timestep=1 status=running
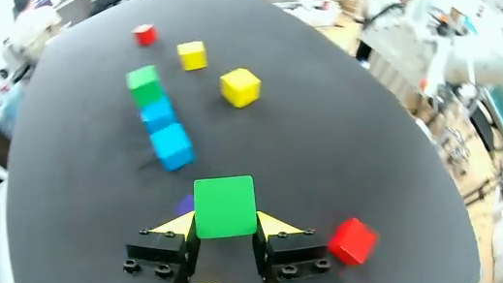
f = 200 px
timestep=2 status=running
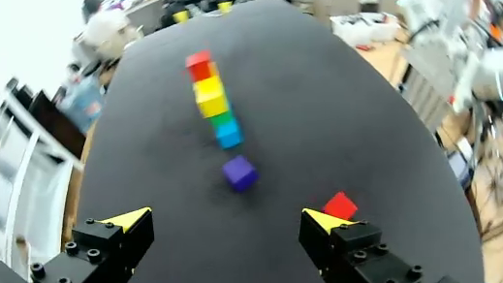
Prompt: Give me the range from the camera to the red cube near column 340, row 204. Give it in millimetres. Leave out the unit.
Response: 194

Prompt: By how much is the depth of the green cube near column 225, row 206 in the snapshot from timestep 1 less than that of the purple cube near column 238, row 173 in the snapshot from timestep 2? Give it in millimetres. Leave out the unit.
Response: 153

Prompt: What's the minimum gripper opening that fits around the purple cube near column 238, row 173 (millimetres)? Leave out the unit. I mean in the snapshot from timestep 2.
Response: 42

